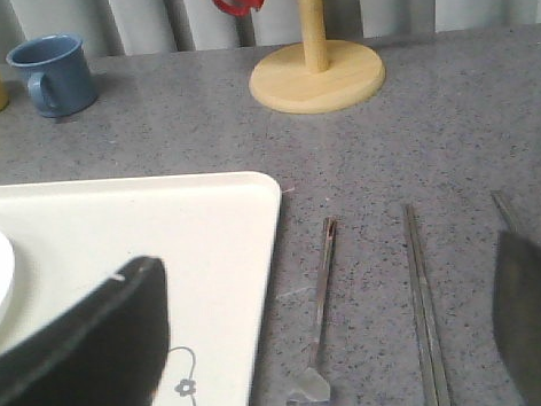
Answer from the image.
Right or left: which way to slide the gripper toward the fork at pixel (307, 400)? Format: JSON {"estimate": "left"}
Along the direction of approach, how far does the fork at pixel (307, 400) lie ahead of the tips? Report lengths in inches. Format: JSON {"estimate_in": 5.8}
